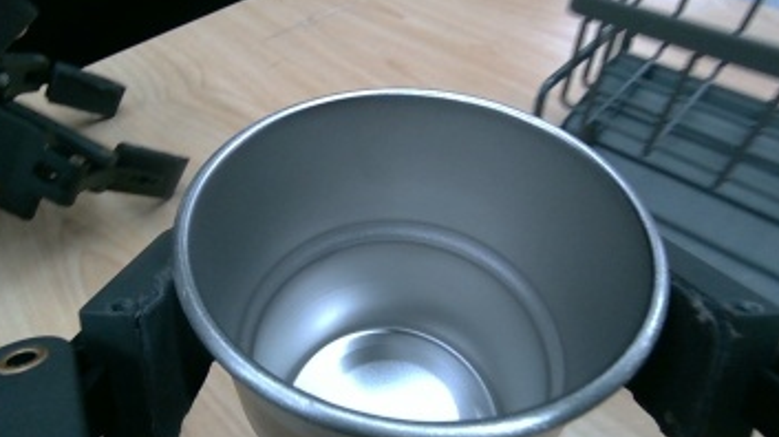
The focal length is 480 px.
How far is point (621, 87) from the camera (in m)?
0.237
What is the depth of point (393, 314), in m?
0.131
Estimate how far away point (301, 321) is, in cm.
11.9
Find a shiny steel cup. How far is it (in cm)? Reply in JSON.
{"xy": [415, 281], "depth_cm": 12.6}
